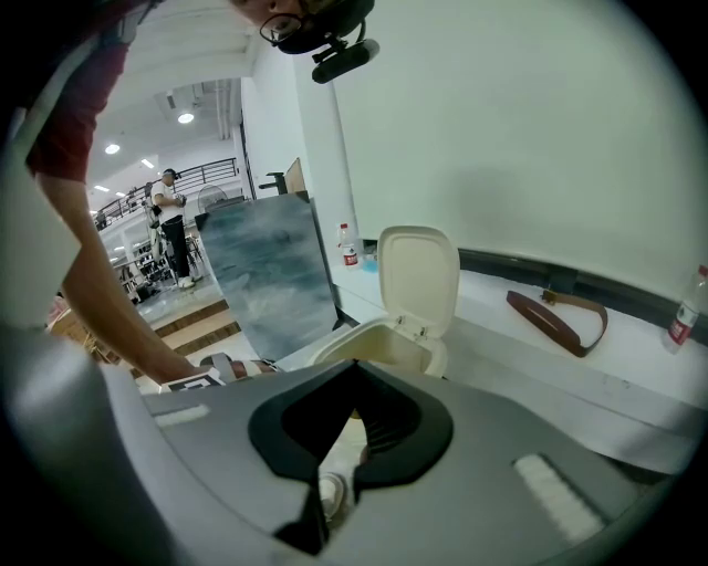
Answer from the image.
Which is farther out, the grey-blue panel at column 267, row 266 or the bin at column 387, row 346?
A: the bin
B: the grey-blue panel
B
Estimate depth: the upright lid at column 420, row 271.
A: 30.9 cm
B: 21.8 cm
A
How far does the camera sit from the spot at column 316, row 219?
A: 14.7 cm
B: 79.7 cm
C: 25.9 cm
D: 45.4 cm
B
